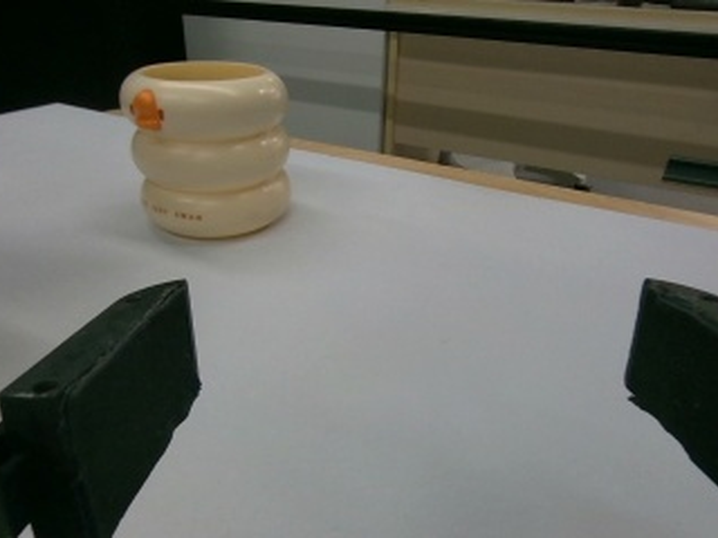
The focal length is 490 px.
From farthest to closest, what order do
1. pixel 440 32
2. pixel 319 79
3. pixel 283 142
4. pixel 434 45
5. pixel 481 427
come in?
pixel 319 79 → pixel 434 45 → pixel 440 32 → pixel 283 142 → pixel 481 427

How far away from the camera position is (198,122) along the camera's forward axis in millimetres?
278

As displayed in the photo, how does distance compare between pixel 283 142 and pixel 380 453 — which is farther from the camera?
pixel 283 142

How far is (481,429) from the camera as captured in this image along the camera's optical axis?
0.192 metres

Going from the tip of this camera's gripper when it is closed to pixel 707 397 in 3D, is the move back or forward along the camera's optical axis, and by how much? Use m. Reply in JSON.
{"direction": "back", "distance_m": 0.036}

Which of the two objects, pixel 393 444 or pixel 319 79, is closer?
pixel 393 444

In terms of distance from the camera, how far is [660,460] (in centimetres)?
18.1

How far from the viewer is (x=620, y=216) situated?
37.5 centimetres

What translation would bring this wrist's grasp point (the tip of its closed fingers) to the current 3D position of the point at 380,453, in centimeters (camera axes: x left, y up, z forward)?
(0.3, -6.2, 6.9)

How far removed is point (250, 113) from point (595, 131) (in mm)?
1248

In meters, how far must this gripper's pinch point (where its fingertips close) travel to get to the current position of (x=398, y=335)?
0.134

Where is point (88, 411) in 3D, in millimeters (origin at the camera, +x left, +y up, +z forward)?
(35, -18, 63)

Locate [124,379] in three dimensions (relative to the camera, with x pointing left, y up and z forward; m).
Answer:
(0.034, -0.016, 0.071)

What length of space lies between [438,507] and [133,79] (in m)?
0.281

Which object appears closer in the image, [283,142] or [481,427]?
[481,427]

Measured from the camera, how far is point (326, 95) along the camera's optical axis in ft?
5.088

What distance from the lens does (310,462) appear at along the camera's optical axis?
177 mm

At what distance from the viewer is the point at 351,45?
1447 millimetres

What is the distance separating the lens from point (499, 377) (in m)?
0.217

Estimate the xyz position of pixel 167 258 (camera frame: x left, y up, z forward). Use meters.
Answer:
(0.117, 0.006, 0.301)

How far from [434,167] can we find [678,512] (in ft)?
1.363

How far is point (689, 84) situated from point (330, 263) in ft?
4.093

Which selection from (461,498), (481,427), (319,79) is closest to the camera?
(461,498)

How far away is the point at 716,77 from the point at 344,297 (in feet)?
4.202

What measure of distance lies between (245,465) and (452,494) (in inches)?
2.90

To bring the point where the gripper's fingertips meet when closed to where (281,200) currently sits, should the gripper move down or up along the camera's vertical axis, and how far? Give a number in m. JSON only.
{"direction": "up", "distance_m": 0.054}

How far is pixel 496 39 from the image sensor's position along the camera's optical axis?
3.317ft
